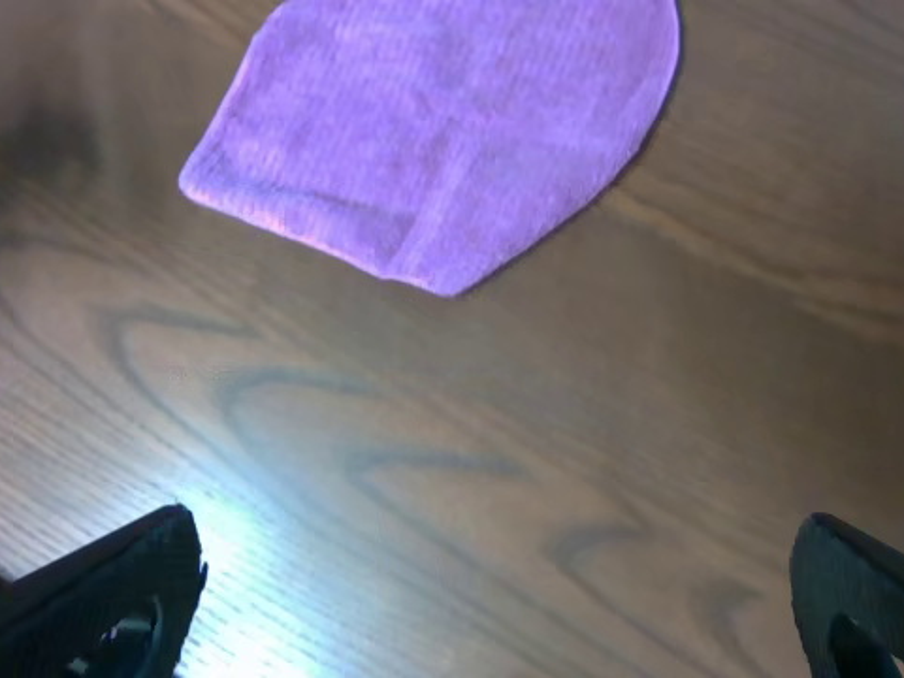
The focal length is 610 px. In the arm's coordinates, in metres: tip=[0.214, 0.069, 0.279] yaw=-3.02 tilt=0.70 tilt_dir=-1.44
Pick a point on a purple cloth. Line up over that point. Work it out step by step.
Purple cloth: pixel (430, 123)
Going straight down, the gripper lands at: (497, 522)
Error right in the picture ≈ -0.048 m
Error up in the picture ≈ 0.272 m
Picture right, in the arm's axes = (cos(yaw), sin(yaw)) = (cos(-3.02), sin(-3.02)) = (-0.993, -0.121)
Picture up, in the arm's axes = (-sin(yaw), cos(yaw)) = (0.121, -0.993)
Move = error right * picture right + error up * picture up = -0.048 * (-0.993, -0.121) + 0.272 * (0.121, -0.993) = (0.081, -0.264) m
Goal = tip + move = (0.214, 0.069) + (0.081, -0.264) = (0.295, -0.195) m
Distance to move = sqrt(0.081^2 + (-0.264)^2) = 0.276 m
Already lined up (within 0.02 m)? 0.276 >= 0.02, so no
